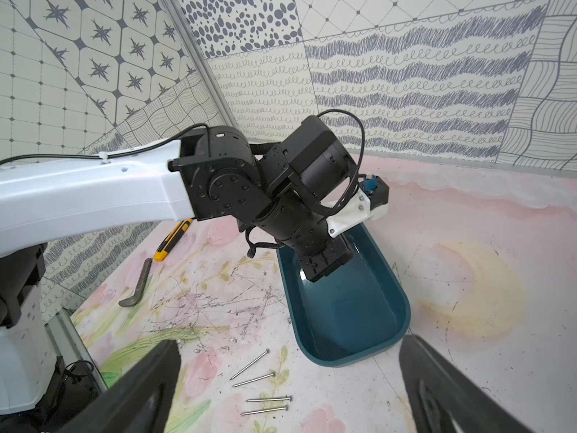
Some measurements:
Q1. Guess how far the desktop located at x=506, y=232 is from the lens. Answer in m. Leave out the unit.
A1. 0.412

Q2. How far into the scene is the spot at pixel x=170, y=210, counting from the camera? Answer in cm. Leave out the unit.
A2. 21.6

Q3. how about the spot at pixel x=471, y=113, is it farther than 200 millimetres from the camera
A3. yes

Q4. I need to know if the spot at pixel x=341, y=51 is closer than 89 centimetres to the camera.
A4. yes

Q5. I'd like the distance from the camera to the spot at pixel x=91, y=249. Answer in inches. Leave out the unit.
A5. 26.1

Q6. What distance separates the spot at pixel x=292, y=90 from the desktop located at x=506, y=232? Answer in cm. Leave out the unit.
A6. 56.8

